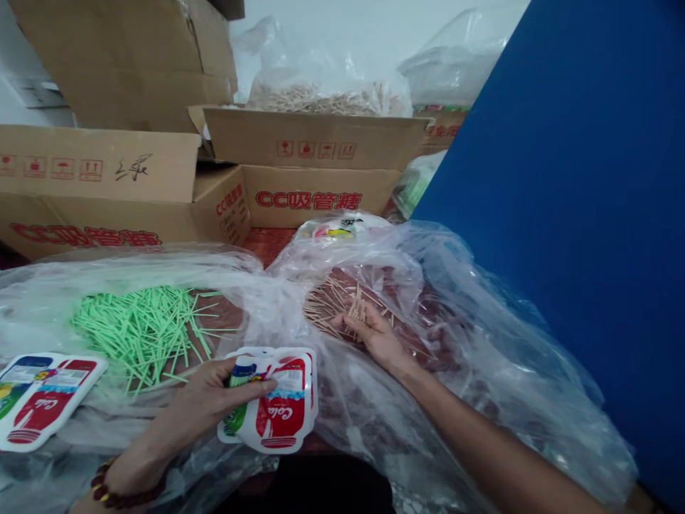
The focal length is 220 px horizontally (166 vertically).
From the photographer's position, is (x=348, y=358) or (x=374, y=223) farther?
(x=374, y=223)

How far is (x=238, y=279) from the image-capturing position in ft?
1.201

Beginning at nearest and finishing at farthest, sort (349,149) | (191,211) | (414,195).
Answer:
(191,211), (349,149), (414,195)

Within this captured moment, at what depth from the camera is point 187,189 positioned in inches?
12.04

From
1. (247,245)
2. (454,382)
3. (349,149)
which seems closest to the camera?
(454,382)

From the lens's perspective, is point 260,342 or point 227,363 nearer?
point 227,363

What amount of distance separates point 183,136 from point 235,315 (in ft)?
1.408

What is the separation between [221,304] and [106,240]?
283mm

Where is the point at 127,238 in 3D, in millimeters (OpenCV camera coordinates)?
(-408, -49, 351)

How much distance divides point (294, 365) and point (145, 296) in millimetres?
369

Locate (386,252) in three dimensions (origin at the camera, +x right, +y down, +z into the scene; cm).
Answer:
(8.1, -1.1, 46.2)

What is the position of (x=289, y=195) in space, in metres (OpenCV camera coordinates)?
(-0.150, -0.228, 0.613)

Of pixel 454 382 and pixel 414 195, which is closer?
pixel 454 382

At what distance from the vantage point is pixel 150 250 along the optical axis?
1.256 feet

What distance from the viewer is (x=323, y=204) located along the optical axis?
66.3 cm

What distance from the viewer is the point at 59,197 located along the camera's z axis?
27.8 cm

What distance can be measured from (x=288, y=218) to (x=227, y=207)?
0.261 m

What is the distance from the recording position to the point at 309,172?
1.875 ft

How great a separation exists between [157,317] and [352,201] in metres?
0.613

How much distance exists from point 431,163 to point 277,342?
0.666 meters

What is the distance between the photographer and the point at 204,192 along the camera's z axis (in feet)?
1.147

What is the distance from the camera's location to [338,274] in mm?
575

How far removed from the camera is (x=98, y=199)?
28.9 cm
